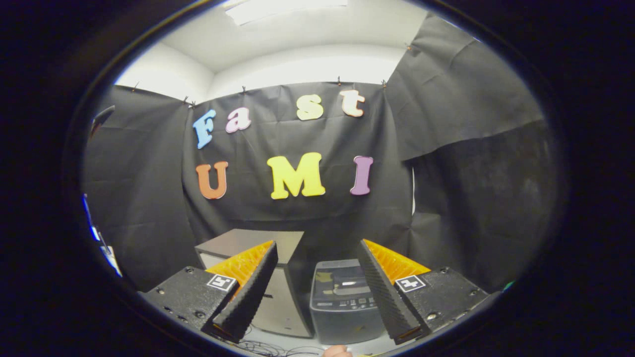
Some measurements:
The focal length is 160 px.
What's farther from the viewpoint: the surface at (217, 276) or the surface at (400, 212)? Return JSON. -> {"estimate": "surface at (400, 212)"}
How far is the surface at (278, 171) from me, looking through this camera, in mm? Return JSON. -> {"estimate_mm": 606}
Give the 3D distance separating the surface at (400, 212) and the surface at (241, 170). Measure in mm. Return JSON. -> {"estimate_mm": 694}
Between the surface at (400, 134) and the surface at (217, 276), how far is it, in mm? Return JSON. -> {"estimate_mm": 751}
